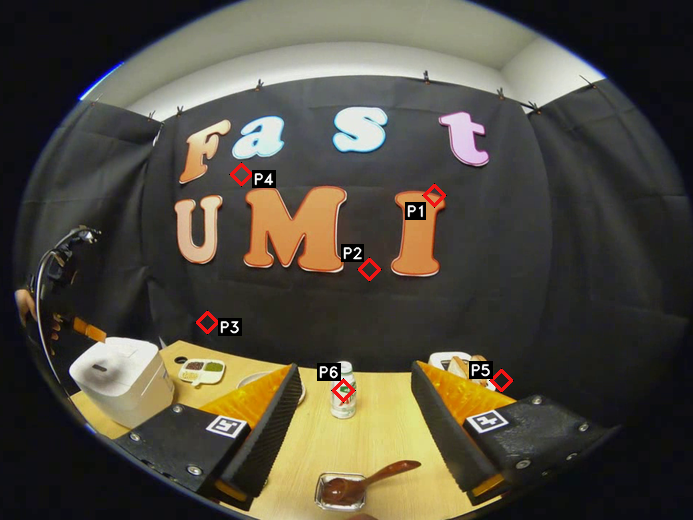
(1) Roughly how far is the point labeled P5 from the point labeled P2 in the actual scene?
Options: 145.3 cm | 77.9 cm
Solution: 77.9 cm
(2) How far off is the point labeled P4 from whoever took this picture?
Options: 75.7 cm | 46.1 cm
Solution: 75.7 cm
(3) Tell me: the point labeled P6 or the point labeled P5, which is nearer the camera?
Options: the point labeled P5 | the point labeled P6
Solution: the point labeled P6
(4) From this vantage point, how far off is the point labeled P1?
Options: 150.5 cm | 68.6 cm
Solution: 68.6 cm
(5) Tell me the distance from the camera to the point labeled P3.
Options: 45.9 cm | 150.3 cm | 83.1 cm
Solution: 83.1 cm
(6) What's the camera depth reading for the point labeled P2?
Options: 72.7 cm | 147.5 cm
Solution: 72.7 cm
